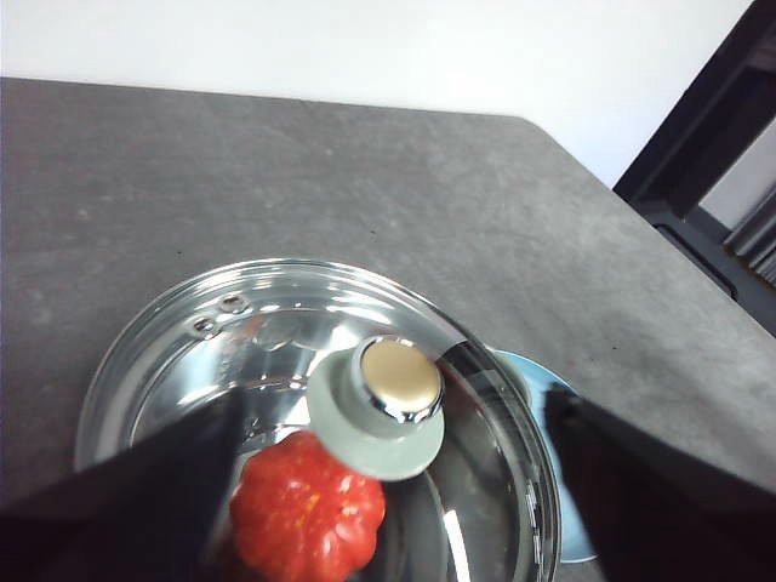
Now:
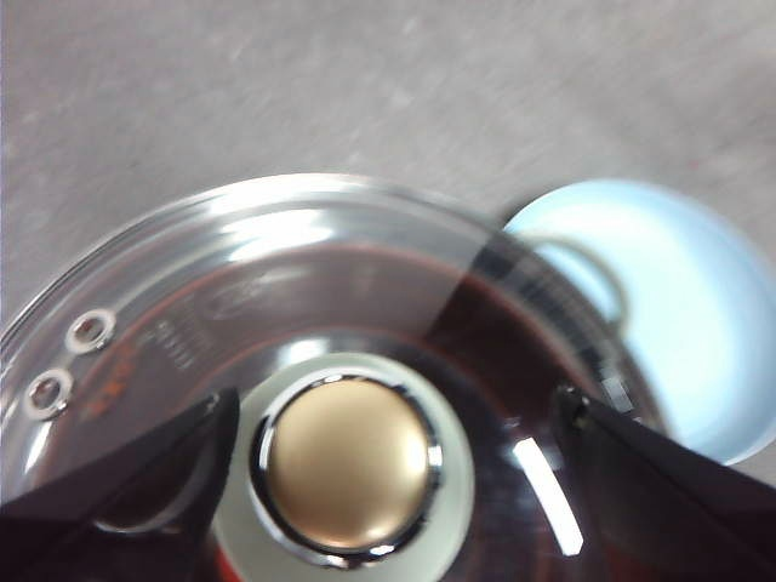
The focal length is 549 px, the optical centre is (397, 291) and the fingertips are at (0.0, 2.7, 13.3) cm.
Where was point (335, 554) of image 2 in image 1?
[393, 410]
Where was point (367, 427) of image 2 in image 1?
[411, 363]
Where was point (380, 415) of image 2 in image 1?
[417, 361]
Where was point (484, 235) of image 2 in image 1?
[461, 336]
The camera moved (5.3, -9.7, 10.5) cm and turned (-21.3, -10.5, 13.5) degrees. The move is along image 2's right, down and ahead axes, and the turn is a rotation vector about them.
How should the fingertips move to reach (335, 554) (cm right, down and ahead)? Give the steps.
Same point in image 1: (393, 410)
Lens distortion: small
Corrected for the turn = (393, 410) rotated by (21.3, 10.5, -13.5) degrees = (498, 190)
Disparity in y = 190 − 554 = -364 px
Pixels from centre = 190 − 291 = -101 px
Depth = (focal length × move down − pixels from centre × move ahead) / disparity = (549 × (-9.7) − (-101) × 10.5) / (-364) = (-5325.3 − (-1060.5)) / (-364) = -4264.8 / (-364) = 11.7 cm
Right of the camera = (x − centre x) × depth / focal length = (335 − 397) × 11.7 / 549 = -1.3 cm
Down from the camera = (y − centre y) × depth / focal length = (554 − 291) × 11.7 / 549 = 5.6 cm
From the fingertips = (right, down, depth) − fingertips = (-1.3, 5.6, 11.7) − (0.0, 2.7, 13.3) = (-1.3, 2.9, -1.6) cm
Between the fingers? no
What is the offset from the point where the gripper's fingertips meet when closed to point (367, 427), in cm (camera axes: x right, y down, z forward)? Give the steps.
Same point in image 1: (411, 363)
Lens distortion: small
Corrected for the turn = (411, 363) rotated by (21.3, 10.5, -13.5) degrees = (507, 138)
Disparity in y = 138 − 427 = -289 px
Pixels from centre = 138 − 291 = -153 px
Depth = (focal length × move down − pixels from centre × move ahead) / disparity = (549 × (-9.7) − (-153) × 10.5) / (-289) = (-5325.3 − (-1606.5)) / (-289) = -3718.8 / (-289) = 12.9 cm
Right of the camera = (x − centre x) × depth / focal length = (367 − 397) × 12.9 / 549 = -0.7 cm
Down from the camera = (y − centre y) × depth / focal length = (427 − 291) × 12.9 / 549 = 3.2 cm
From the fingertips = (right, down, depth) − fingertips = (-0.7, 3.2, 12.9) − (0.0, 2.7, 13.3) = (-0.7, 0.5, -0.4) cm
Between the fingers? yes
